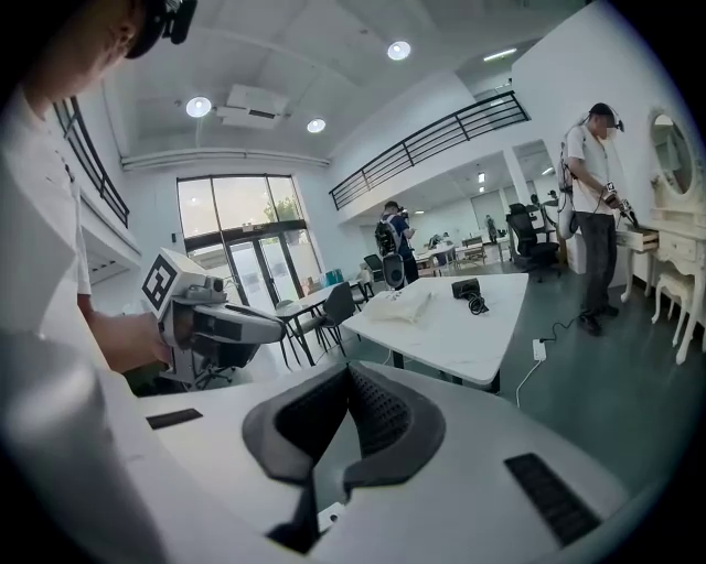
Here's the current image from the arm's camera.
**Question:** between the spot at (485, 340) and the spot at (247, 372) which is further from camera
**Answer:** spot at (247, 372)

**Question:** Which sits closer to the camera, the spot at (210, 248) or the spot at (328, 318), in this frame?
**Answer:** spot at (328, 318)

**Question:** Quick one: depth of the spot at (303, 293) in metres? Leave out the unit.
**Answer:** 5.04

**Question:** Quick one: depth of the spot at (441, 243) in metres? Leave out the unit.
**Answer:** 2.69

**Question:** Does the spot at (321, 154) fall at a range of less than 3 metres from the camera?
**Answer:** No

